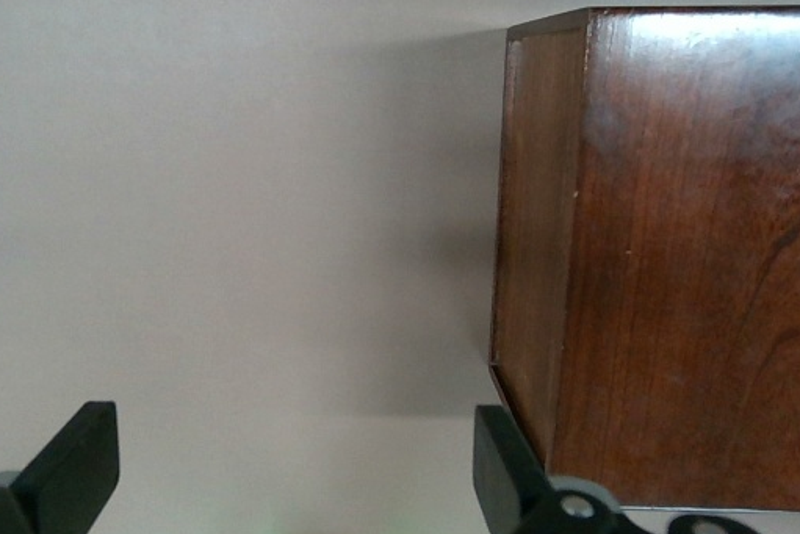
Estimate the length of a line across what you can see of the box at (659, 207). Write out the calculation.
True size ≈ 33.8 cm
Endpoints: (659, 8), (659, 505)
Size in the image = 505 − 8 = 497 px
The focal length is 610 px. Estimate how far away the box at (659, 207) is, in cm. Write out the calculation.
Distance = focal length × true size ÷ size in the image = 610 × 33.8 ÷ 497 = 41.5 cm
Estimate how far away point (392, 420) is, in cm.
65.7
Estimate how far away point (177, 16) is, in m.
0.57
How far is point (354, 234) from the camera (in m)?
0.61
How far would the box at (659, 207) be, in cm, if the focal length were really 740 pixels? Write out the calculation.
Distance = focal length × true size ÷ size in the image = 740 × 33.8 ÷ 497 = 50.3 cm
